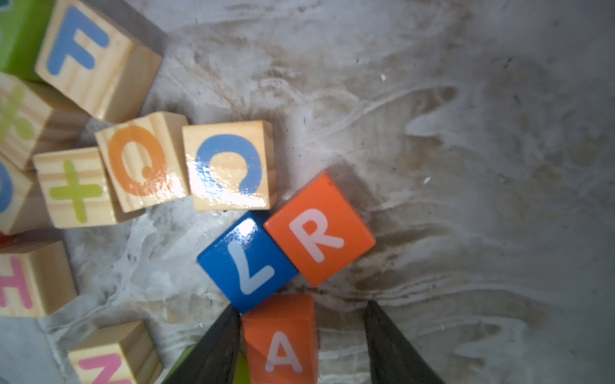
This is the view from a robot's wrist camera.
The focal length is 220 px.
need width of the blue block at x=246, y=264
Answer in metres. 0.029
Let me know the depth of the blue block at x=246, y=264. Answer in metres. 0.082
